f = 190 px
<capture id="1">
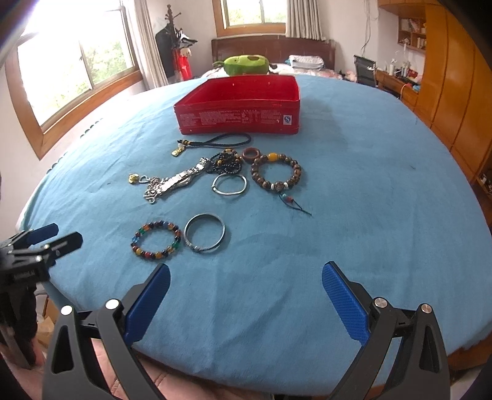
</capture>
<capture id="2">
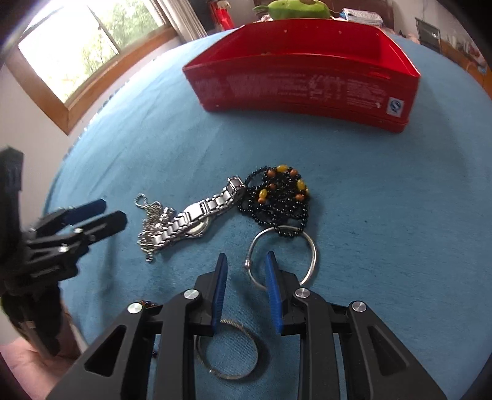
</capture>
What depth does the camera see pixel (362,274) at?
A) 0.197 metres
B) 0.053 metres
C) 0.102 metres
C)
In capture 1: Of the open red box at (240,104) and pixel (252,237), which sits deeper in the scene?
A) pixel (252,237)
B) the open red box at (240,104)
B)
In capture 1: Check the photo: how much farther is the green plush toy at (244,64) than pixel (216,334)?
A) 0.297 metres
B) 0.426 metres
B)
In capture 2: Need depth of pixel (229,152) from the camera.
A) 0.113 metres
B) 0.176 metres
B)
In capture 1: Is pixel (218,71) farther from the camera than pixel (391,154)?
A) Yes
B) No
A)
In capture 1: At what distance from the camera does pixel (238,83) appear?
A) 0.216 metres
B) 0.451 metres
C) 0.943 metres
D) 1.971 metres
B)
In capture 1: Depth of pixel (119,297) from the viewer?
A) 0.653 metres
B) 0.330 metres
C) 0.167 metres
C)
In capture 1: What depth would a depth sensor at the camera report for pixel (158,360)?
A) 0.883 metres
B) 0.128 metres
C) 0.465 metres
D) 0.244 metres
B)
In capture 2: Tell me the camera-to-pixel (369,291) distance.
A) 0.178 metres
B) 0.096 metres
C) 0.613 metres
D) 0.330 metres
B)
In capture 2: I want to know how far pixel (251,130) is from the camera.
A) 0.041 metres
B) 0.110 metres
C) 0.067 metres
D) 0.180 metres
D)
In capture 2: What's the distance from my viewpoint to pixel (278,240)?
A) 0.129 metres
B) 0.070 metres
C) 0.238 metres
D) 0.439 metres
A)
